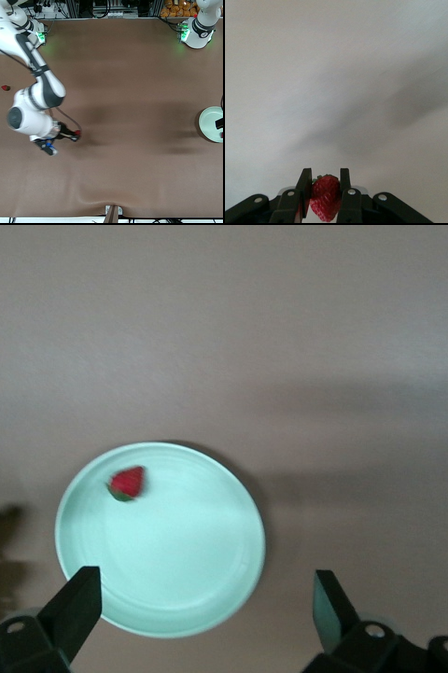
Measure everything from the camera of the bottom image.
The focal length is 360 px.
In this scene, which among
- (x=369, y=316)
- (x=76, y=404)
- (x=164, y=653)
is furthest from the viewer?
(x=164, y=653)

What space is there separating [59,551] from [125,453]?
0.115 m

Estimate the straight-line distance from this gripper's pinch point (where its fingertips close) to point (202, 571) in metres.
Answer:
0.212

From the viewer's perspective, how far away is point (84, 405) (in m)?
0.347

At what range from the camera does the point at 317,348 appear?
1.084 ft

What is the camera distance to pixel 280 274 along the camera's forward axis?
320 mm

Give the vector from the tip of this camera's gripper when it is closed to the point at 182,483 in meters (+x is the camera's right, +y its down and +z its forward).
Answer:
(-0.033, -0.031, 0.189)

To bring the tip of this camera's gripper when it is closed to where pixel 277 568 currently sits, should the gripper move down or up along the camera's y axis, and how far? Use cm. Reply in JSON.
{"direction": "down", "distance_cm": 5.9}

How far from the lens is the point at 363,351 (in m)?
0.329

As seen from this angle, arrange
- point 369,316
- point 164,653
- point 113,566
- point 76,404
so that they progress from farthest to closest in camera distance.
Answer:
1. point 164,653
2. point 113,566
3. point 76,404
4. point 369,316

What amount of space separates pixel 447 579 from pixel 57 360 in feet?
1.464

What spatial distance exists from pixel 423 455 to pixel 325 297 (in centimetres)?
17.6

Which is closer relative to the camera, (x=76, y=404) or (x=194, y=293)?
(x=194, y=293)

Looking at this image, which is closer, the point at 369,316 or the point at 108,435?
the point at 369,316

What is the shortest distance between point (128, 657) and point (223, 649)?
0.345ft

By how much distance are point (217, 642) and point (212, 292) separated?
14.02 inches

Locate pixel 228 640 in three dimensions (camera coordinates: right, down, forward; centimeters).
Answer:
(0.5, 20.8, 38.8)

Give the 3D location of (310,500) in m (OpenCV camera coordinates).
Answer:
(0.086, 0.051, 0.356)

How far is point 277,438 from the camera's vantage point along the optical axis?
0.346 m

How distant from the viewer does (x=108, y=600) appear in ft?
1.203

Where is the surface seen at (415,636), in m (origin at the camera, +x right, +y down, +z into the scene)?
(0.205, 0.201, 0.380)

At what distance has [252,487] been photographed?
1.167 ft

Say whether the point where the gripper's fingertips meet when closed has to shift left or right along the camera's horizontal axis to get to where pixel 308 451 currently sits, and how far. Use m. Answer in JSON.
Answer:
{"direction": "right", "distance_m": 0.089}

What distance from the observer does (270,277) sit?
0.321 m

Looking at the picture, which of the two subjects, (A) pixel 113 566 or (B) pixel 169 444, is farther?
(A) pixel 113 566

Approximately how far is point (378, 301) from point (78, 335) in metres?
0.275

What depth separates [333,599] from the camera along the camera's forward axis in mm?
122
